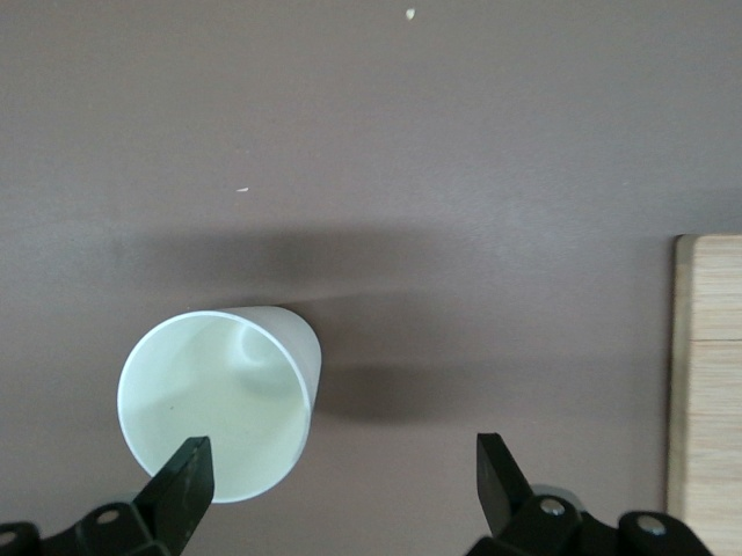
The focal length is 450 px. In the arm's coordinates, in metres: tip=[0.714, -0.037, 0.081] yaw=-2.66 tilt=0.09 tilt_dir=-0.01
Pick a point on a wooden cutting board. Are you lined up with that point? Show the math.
Wooden cutting board: pixel (704, 474)
Going straight down, the gripper lands at: (365, 376)
Error right in the image ≈ 0.174 m
Error up in the image ≈ -0.048 m
Image right, in the arm's axes = (cos(yaw), sin(yaw)) = (cos(-2.66), sin(-2.66)) = (-0.886, -0.463)
Image up, in the arm's axes = (-sin(yaw), cos(yaw)) = (0.463, -0.886)
Move = error right · image right + error up · image up = 0.174 · (-0.886, -0.463) + (-0.048) · (0.463, -0.886) = (-0.176, -0.038) m
Goal = tip + move = (0.714, -0.037) + (-0.176, -0.038) = (0.538, -0.075) m
Distance to move = √((-0.176)² + (-0.038)²) = 0.180 m
Lined up (within 0.02 m)? 0.180 ≥ 0.02, so no
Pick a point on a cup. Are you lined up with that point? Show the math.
Cup: pixel (225, 375)
Going straight down, the gripper lands at: (365, 376)
Error right in the image ≈ -0.076 m
Error up in the image ≈ 0.001 m
Image right, in the arm's axes = (cos(yaw), sin(yaw)) = (cos(-2.66), sin(-2.66)) = (-0.886, -0.463)
Image up, in the arm's axes = (-sin(yaw), cos(yaw)) = (0.463, -0.886)
Move = error right · image right + error up · image up = -0.076 · (-0.886, -0.463) + 0.001 · (0.463, -0.886) = (0.068, 0.034) m
Goal = tip + move = (0.714, -0.037) + (0.068, 0.034) = (0.782, -0.003) m
Distance to move = √(0.068² + 0.034²) = 0.076 m
Lined up (within 0.02 m)? 0.076 ≥ 0.02, so no
